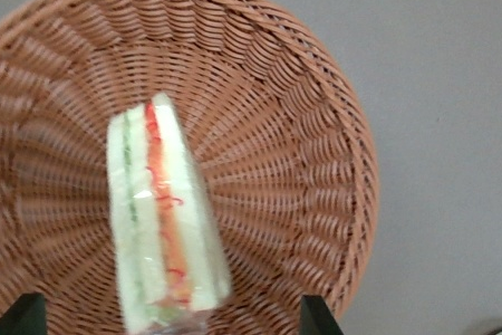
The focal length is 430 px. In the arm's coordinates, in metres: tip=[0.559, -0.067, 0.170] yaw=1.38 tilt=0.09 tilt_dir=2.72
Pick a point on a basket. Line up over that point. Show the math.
Basket: at (16, 114)
Going straight down, the gripper lands at: (181, 257)
Error right in the image ≈ -0.120 m
Error up in the image ≈ 0.077 m
Image right, in the arm's axes = (cos(yaw), sin(yaw)) = (cos(1.38), sin(1.38)) = (0.190, 0.982)
Image up, in the arm's axes = (-sin(yaw), cos(yaw)) = (-0.982, 0.190)
Move = error right · image right + error up · image up = -0.120 · (0.190, 0.982) + 0.077 · (-0.982, 0.190) = (-0.098, -0.103) m
New position = tip + move = (0.559, -0.067) + (-0.098, -0.103) = (0.461, -0.170) m
Distance to move = √((-0.098)² + (-0.103)²) = 0.142 m
Already lined up (within 0.02 m)? 0.142 ≥ 0.02, so no
